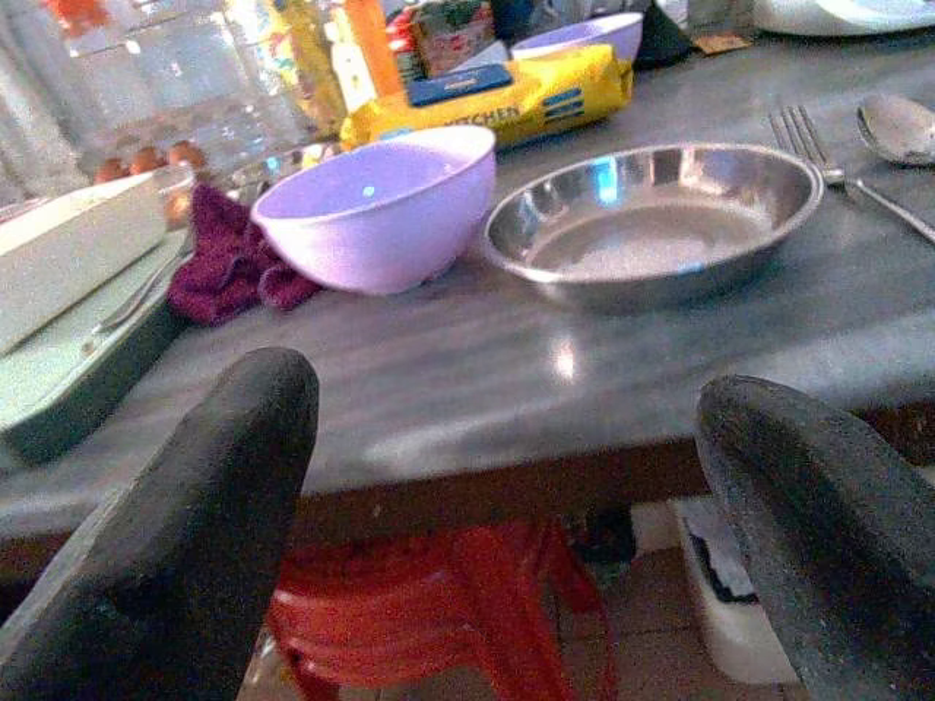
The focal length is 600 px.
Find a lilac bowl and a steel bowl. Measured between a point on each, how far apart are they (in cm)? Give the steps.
Lilac bowl: pixel (374, 219), depth ≈ 27.6 cm
Steel bowl: pixel (647, 227), depth ≈ 30.2 cm
Offset across the image ≈ 13.5 cm
Depth offset = 30.2 - 27.6 = 2.6 cm
Distance = sqrt(offset across the image^2 + depth offset^2) = sqrt(13.5^2 + 2.6^2) = 13.7 cm
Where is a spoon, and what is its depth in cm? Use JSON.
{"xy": [897, 127], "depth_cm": 31.2}
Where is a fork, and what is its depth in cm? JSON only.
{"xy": [794, 127], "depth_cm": 38.6}
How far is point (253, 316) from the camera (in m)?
0.363
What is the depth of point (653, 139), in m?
0.444
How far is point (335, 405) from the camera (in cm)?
25.7
